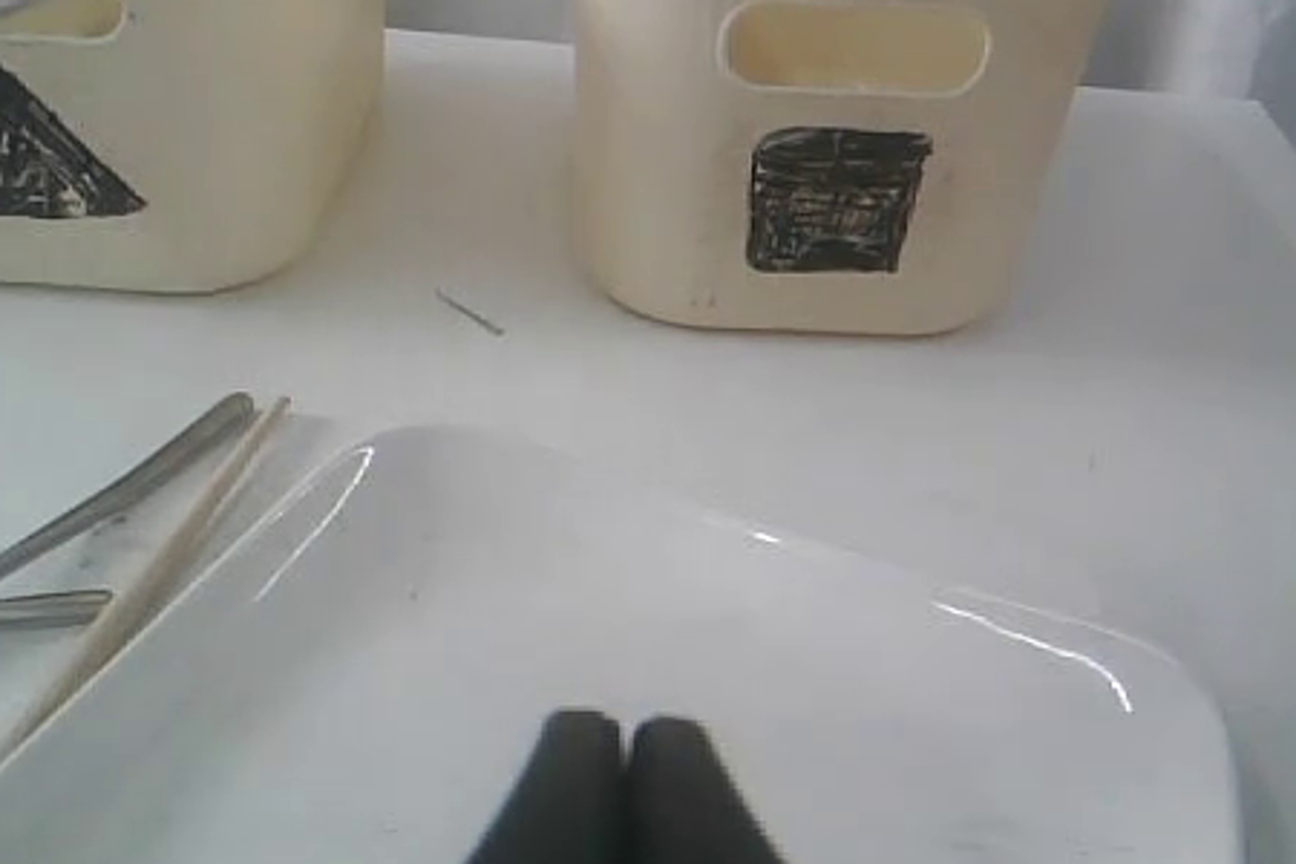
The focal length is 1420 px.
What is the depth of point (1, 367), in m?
0.476
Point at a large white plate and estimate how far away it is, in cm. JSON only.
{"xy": [995, 790], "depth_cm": 33.5}
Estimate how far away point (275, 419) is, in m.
0.454
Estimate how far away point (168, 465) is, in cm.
43.0
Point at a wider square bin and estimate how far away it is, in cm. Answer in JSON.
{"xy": [796, 7], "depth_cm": 43.3}
